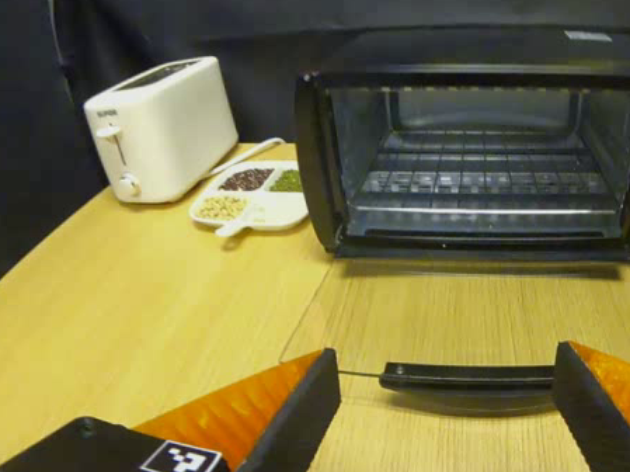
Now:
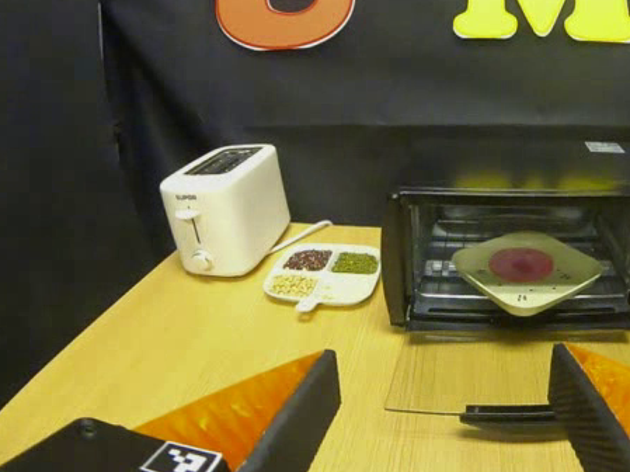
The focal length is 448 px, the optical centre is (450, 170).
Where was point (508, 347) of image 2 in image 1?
[465, 279]
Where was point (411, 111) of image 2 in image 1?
[369, 16]
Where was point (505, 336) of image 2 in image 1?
[462, 265]
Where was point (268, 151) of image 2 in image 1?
[207, 63]
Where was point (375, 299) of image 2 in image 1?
[308, 220]
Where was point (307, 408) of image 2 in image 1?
on the gripper
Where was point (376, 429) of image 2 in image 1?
hidden
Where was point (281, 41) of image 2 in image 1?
out of view
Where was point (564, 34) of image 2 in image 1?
out of view
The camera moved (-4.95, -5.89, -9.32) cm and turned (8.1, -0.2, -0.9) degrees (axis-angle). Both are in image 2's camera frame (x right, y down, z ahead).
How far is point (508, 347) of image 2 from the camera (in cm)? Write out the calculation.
In image 1: (465, 279)
Lens distortion: too large to triangulate
Depth by eye ~ 44.3 cm
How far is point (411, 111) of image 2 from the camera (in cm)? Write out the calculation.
In image 1: (369, 16)
Lens distortion: too large to triangulate
Depth by eye ~ 75.1 cm
